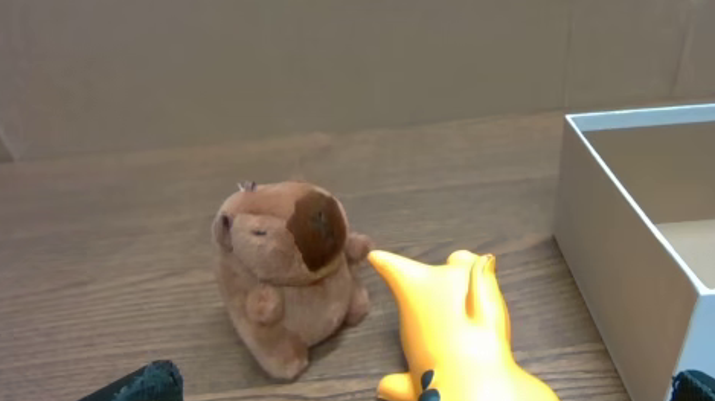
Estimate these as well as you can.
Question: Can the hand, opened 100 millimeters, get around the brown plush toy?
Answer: Yep.

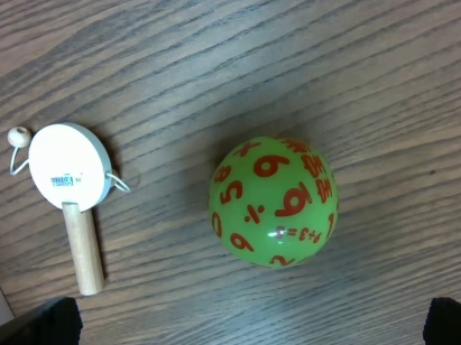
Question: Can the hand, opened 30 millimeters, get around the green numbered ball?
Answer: Nope.

